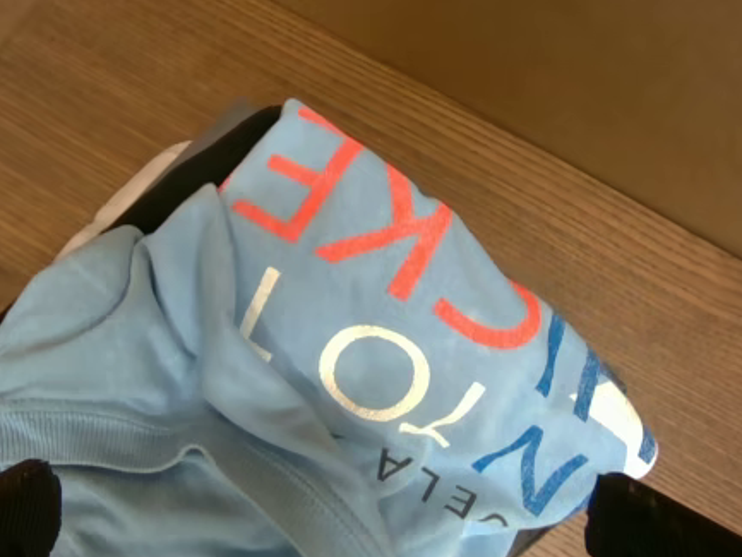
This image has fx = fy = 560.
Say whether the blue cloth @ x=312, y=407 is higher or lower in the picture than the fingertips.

Higher

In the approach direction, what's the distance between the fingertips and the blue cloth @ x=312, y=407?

90 millimetres

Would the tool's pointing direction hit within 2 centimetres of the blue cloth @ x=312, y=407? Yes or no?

No

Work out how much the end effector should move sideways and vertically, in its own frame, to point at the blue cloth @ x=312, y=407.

Left by 4 millimetres / down by 50 millimetres

